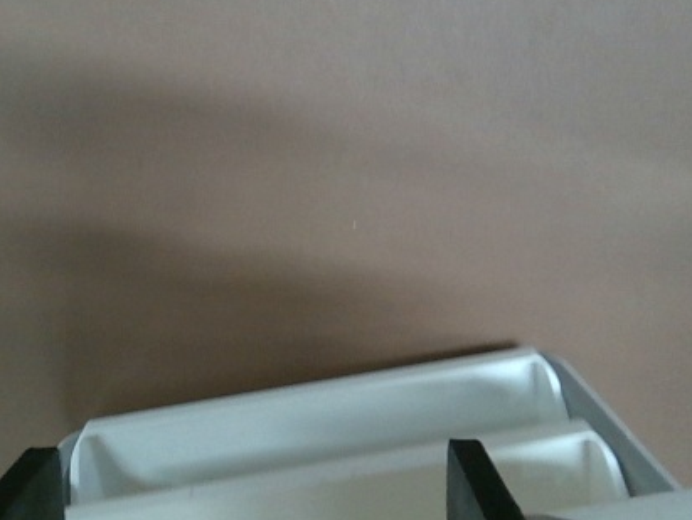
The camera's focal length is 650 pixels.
The stacked white drawer fronts at pixel (329,446) sits thirty-six centimetres from the camera.
The camera is separated from the spot at (19,509) by thirteen centimetres.
The spot at (329,387) is at a depth of thirty-six centimetres.
